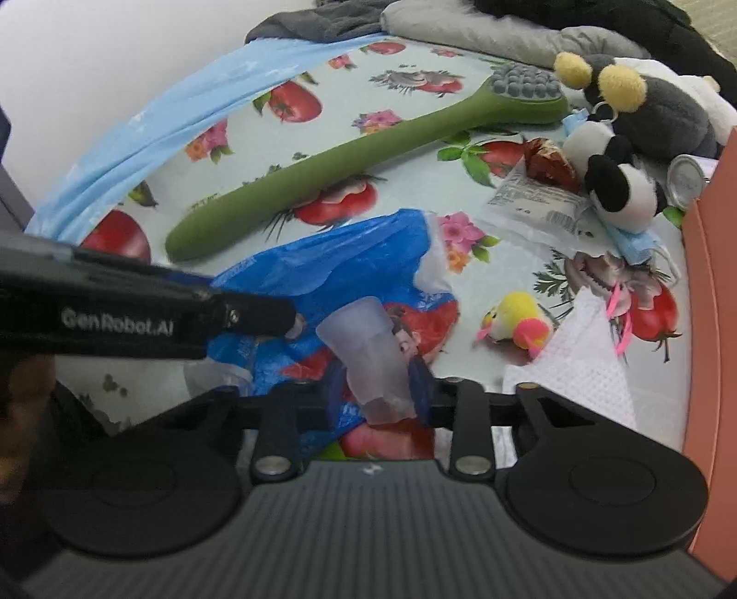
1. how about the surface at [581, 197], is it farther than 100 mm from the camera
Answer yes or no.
Yes
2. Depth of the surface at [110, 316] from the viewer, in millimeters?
69 mm
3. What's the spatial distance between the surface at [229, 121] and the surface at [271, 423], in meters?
0.312 m
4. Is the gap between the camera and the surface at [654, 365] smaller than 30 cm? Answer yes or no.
Yes
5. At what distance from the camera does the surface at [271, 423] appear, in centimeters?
7.0 cm
